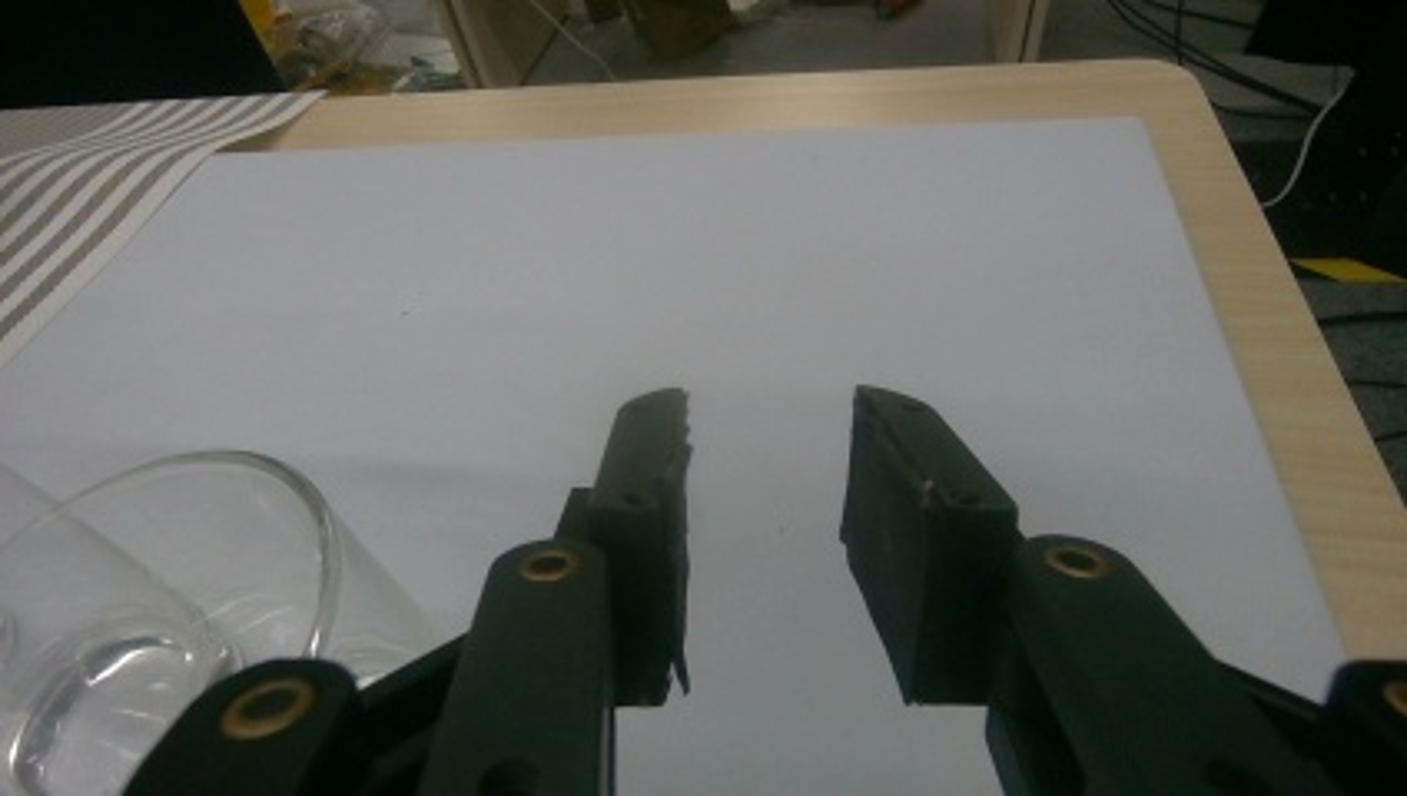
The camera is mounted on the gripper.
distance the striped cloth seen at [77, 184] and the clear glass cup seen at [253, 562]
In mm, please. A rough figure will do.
375 millimetres

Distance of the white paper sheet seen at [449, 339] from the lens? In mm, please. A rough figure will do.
268 millimetres

